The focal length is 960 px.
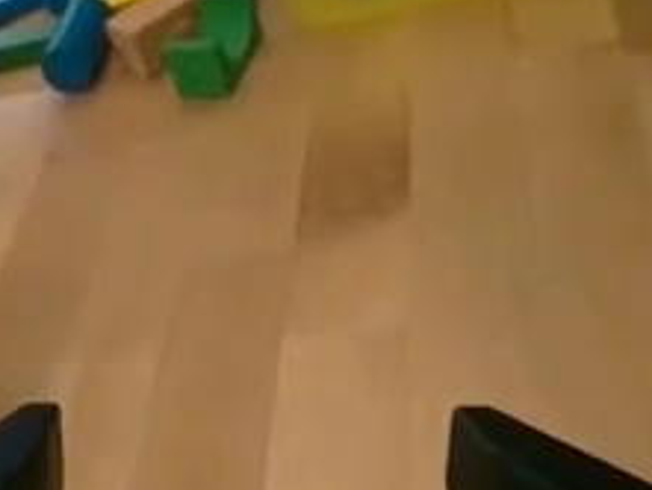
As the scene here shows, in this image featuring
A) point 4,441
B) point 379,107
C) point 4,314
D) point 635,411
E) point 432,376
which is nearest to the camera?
point 4,441

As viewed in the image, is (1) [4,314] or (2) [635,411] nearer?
(2) [635,411]

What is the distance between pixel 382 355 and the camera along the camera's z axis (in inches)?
13.83

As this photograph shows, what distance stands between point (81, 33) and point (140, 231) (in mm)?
167

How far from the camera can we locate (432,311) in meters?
0.364

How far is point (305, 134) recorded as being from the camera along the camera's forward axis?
0.463m

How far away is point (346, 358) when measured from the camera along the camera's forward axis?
354mm

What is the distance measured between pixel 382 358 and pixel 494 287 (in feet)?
0.165

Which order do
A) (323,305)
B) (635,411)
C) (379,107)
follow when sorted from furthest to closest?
(379,107)
(323,305)
(635,411)

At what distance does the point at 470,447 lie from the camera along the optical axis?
10.2 cm

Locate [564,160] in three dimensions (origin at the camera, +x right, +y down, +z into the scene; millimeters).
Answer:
(93, -33, 412)

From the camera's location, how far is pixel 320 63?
0.507 metres

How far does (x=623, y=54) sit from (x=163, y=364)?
250 millimetres

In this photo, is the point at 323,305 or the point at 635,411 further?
the point at 323,305

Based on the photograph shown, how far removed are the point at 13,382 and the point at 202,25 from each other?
0.790 ft

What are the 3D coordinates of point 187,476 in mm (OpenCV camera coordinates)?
(-48, 80, 325)

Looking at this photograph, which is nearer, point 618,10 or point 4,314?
point 4,314

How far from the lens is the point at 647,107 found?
42.8 cm

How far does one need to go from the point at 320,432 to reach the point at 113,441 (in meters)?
0.077

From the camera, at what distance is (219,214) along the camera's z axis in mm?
431

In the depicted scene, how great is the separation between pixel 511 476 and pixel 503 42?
0.416 m

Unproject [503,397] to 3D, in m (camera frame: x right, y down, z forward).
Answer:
(0.056, 0.051, 0.330)

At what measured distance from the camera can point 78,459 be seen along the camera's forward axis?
1.110ft
